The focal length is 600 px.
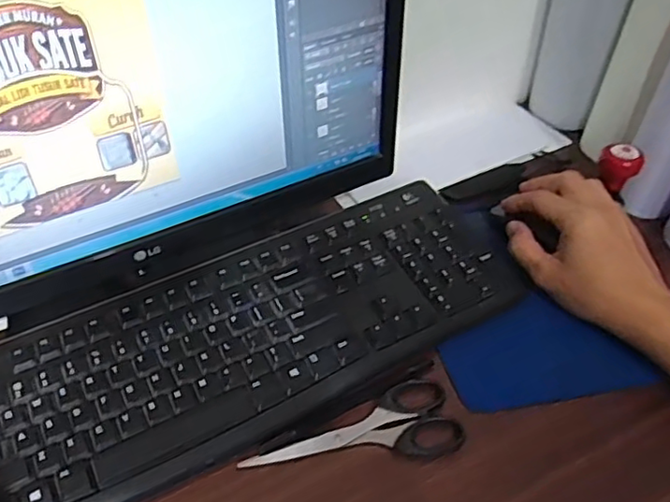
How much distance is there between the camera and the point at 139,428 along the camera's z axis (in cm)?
40.3

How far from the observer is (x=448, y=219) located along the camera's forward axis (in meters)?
0.548

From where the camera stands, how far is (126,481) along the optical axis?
386mm

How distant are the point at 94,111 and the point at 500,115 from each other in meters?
0.542

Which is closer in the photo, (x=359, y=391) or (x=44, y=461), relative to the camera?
(x=44, y=461)

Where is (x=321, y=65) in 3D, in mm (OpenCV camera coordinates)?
(-10, -130, 416)

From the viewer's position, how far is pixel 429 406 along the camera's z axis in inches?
17.35

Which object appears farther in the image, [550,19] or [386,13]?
[550,19]

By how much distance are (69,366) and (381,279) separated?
0.829 feet

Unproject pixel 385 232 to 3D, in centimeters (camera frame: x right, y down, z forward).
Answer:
(4.4, -1.7, 53.5)

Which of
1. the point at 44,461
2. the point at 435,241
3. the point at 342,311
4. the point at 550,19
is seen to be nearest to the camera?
the point at 44,461

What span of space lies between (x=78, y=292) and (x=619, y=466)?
0.427m

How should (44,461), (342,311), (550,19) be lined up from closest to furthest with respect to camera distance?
(44,461) < (342,311) < (550,19)

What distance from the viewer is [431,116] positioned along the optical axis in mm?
818

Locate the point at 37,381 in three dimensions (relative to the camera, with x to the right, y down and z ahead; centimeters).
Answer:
(-21.4, 9.4, 41.2)

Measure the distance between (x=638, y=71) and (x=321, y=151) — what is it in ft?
1.136

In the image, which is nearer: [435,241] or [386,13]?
[386,13]

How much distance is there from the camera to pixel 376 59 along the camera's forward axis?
44.0 cm

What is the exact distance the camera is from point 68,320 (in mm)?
447

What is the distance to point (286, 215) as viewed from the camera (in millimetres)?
596

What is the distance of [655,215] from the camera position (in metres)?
0.606

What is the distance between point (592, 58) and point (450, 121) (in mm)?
200

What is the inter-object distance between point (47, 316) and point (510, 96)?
0.577 meters
